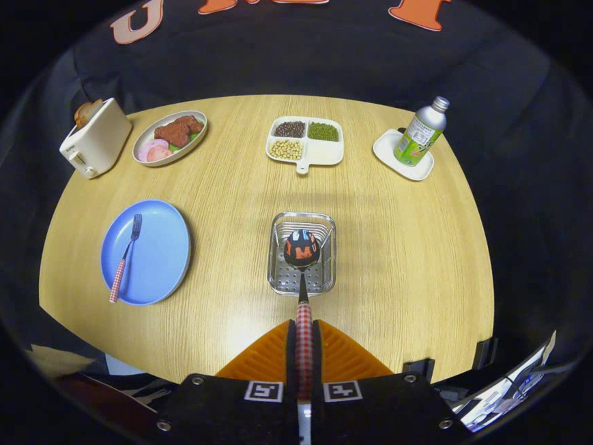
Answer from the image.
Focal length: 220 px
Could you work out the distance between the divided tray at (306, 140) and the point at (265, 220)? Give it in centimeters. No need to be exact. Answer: Straight line: 20 cm.
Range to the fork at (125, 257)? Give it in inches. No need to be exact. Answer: Its depth is about 12 in.
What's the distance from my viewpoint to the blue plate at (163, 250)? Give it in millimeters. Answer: Approximately 330 mm.
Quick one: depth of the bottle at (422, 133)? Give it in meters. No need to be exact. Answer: 0.31 m from the camera.
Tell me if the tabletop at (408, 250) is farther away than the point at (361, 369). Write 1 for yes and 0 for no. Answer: 1
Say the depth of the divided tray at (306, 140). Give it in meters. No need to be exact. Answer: 0.42 m.
